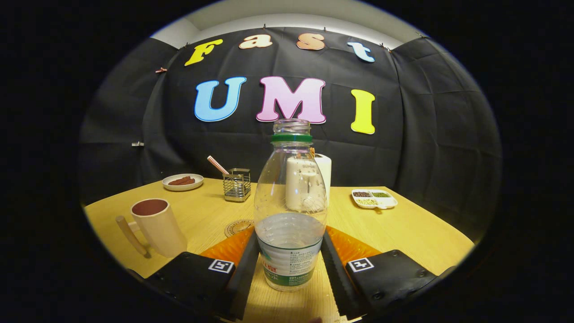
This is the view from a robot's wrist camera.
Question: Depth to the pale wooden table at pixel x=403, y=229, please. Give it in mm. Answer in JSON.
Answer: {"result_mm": 254}

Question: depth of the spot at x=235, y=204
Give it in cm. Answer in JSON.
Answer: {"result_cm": 37.7}

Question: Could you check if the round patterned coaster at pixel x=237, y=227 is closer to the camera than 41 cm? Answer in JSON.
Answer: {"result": true}

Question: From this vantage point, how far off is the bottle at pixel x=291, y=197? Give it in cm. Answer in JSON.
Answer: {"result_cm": 10.0}

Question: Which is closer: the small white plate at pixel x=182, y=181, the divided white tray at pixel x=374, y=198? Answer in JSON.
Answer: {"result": "divided white tray"}

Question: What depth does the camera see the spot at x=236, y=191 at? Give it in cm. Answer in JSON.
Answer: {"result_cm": 41.5}

